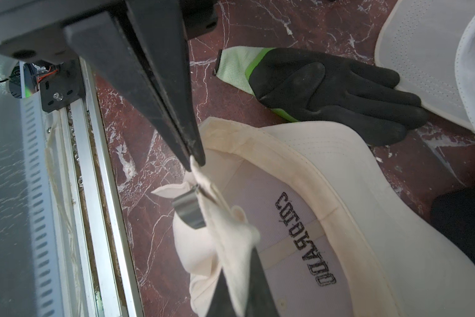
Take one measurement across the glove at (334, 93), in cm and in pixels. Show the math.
Actual size ≈ 24.3 cm
Opposite edges: (218, 59), (426, 121)
Size in pixels = sqrt((426 - 218)^2 + (121 - 59)^2) = 217 px
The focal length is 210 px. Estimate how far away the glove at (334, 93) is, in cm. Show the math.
Distance from the camera = focal length * actual size / size in pixels = 210 * 24.3 / 217 = 23.5 cm
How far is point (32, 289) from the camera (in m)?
0.271
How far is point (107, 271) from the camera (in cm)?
26.0
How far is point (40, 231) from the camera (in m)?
0.291
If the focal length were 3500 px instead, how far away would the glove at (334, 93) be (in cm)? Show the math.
Distance from the camera = focal length * actual size / size in pixels = 3500 * 24.3 / 217 = 391.9 cm
